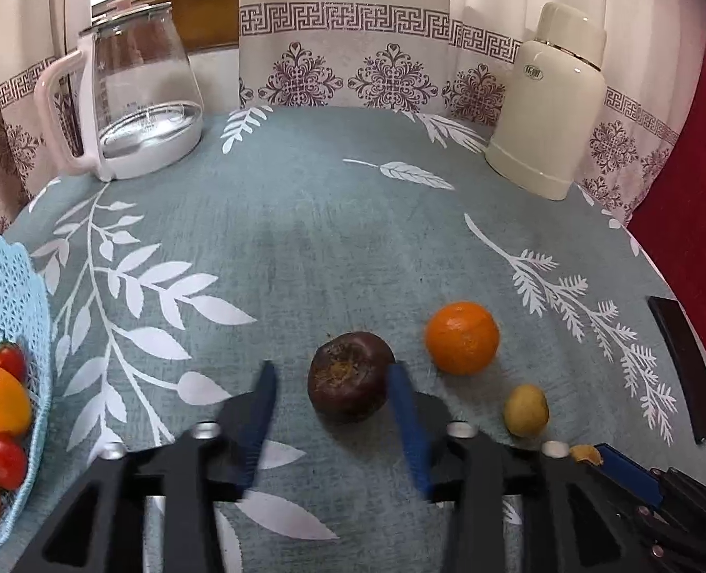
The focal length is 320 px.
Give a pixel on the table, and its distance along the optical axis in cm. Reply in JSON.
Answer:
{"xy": [334, 239], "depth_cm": 22.8}

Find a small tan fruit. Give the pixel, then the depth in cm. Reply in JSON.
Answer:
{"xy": [525, 409], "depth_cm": 13.6}

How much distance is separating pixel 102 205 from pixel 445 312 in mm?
310

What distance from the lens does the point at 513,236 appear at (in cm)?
25.8

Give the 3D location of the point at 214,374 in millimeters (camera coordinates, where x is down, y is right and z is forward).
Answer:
(46, -71, 151)

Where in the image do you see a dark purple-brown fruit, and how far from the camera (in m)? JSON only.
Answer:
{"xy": [350, 375], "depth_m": 0.112}

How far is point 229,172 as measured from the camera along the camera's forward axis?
0.28 meters

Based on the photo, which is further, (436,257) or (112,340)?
(436,257)

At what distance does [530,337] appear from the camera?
189mm

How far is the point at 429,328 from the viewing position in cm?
16.5

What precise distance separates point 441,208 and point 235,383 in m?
0.22

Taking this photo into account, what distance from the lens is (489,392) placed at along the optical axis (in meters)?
0.16

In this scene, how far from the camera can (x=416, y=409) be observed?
0.09 m

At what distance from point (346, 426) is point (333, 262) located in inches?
4.29

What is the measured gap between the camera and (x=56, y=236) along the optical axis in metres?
0.20

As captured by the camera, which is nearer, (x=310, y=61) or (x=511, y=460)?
(x=511, y=460)

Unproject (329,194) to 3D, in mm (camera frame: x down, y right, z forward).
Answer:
(-78, -19, 265)

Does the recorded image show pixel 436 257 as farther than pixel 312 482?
Yes

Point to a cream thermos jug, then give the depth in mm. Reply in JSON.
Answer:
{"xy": [549, 103], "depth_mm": 267}

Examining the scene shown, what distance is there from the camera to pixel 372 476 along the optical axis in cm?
12.8

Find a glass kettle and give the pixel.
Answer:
[140,103]

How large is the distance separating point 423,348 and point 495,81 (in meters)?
0.55
